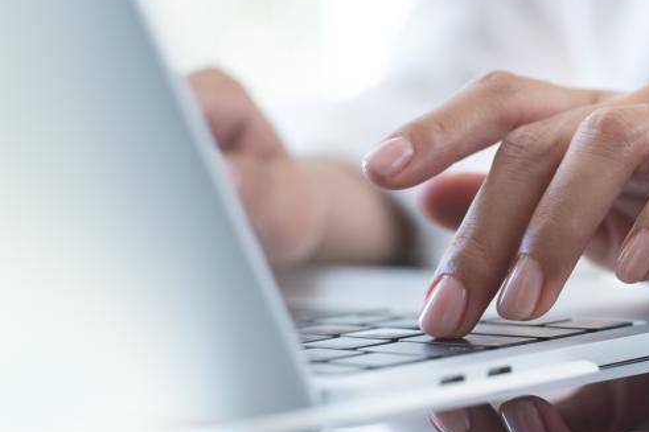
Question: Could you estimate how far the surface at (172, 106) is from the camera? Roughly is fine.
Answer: ~380 mm

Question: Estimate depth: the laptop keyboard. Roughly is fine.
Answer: ~499 mm

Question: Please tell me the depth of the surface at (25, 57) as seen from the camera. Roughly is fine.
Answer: ~368 mm

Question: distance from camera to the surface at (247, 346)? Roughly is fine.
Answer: ~409 mm

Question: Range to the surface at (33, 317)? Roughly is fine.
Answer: ~399 mm

